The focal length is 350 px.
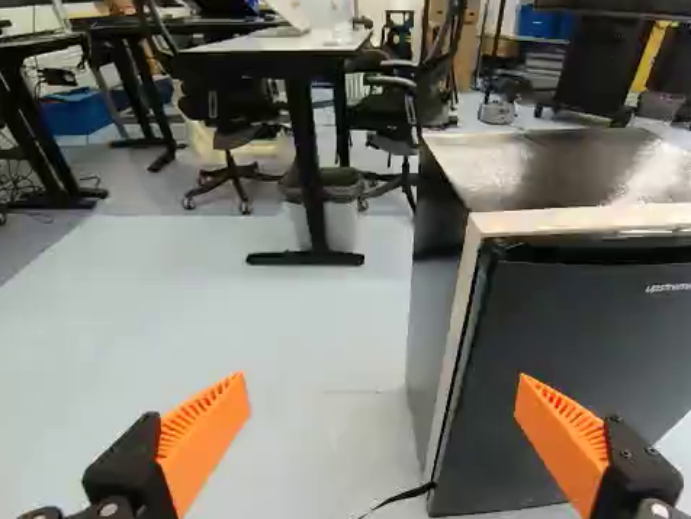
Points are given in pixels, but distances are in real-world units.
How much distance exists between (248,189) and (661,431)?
2.464 metres

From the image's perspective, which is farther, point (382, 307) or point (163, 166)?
point (163, 166)

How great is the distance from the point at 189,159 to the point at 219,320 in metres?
2.143

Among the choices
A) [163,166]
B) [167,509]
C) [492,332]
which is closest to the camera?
[167,509]

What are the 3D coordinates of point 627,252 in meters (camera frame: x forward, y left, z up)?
(0.357, -0.316, 0.010)

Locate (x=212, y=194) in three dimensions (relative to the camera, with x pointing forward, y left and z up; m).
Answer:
(2.504, 0.874, 0.421)

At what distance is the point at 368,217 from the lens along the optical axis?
6.889 ft

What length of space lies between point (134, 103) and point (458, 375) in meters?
3.798

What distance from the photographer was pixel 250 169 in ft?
8.425

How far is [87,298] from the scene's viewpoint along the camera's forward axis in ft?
5.360

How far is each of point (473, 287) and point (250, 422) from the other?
0.901m

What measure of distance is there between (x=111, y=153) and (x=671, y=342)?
4.037m

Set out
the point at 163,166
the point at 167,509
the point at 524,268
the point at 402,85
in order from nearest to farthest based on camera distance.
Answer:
the point at 167,509
the point at 524,268
the point at 402,85
the point at 163,166

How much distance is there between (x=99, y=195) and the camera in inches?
100.04

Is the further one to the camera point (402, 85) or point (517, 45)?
point (517, 45)

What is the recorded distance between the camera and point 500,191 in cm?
46.7

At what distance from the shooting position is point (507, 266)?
354 millimetres

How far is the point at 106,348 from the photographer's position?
1370mm

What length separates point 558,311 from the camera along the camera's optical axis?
0.387 metres

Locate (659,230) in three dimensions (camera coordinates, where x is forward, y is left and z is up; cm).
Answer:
(36.3, -35.9, 3.5)

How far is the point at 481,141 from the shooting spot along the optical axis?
636 mm

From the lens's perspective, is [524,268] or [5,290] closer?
[524,268]

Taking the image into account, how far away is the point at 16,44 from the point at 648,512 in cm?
258.0
